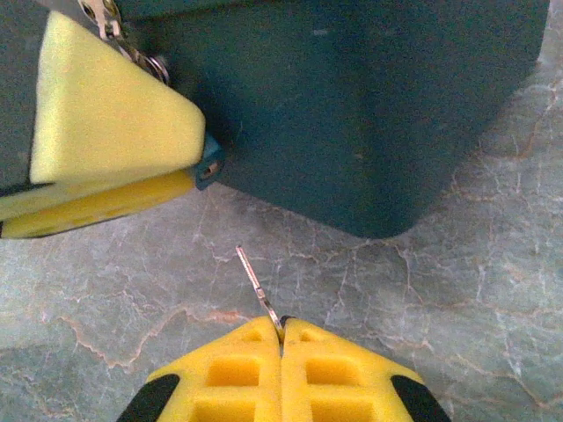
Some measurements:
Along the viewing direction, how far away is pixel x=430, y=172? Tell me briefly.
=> Looks like 8.5 cm.
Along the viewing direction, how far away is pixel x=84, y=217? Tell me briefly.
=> Looks like 11.4 cm.
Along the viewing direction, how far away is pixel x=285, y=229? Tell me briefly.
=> Looks like 16.9 cm.
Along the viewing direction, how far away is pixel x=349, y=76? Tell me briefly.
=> Looks like 6.2 cm.
